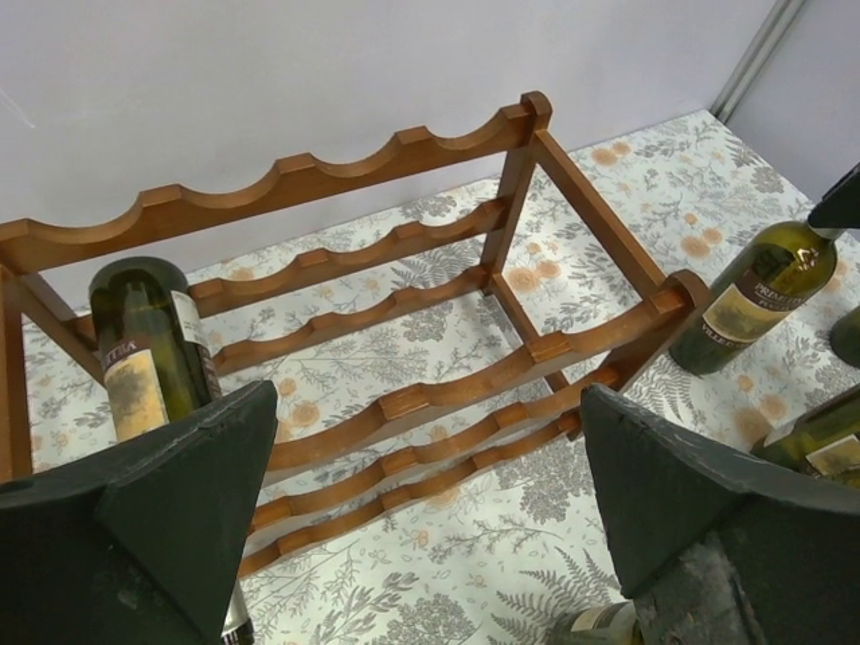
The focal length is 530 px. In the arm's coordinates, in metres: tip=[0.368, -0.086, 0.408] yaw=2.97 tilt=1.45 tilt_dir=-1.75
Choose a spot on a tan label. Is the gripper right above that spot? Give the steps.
Tan label: at (132, 386)
Going straight down, the gripper lands at: (397, 587)
Offset right in the image ≈ -0.191 m
Offset up in the image ≈ 0.096 m
Image right, in the arm's axes = (cos(yaw), sin(yaw)) = (cos(2.97), sin(2.97)) = (-0.985, 0.171)
Image up, in the arm's axes = (-sin(yaw), cos(yaw)) = (-0.171, -0.985)
Move = offset right × image right + offset up × image up = -0.191 × (-0.985, 0.171) + 0.096 × (-0.171, -0.985) = (0.172, -0.127) m
Goal = tip + move = (0.368, -0.086) + (0.172, -0.127) = (0.540, -0.213) m
Length of the move = √(0.172² + (-0.127)²) = 0.214 m
Lined up (within 0.02 m)? 0.214 ≥ 0.02, so no
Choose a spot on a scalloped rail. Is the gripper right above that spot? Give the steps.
Scalloped rail: at (410, 406)
Going straight down, the gripper lands at: (397, 587)
Offset right in the image ≈ -0.001 m
Offset up in the image ≈ 0.059 m
Image right, in the arm's axes = (cos(yaw), sin(yaw)) = (cos(2.97), sin(2.97)) = (-0.985, 0.171)
Image up, in the arm's axes = (-sin(yaw), cos(yaw)) = (-0.171, -0.985)
Move = offset right × image right + offset up × image up = -0.001 × (-0.985, 0.171) + 0.059 × (-0.171, -0.985) = (-0.009, -0.058) m
Goal = tip + move = (0.368, -0.086) + (-0.009, -0.058) = (0.359, -0.144) m
Length of the move = √((-0.009)² + (-0.058)²) = 0.059 m
Lined up (within 0.02 m)? 0.059 ≥ 0.02, so no
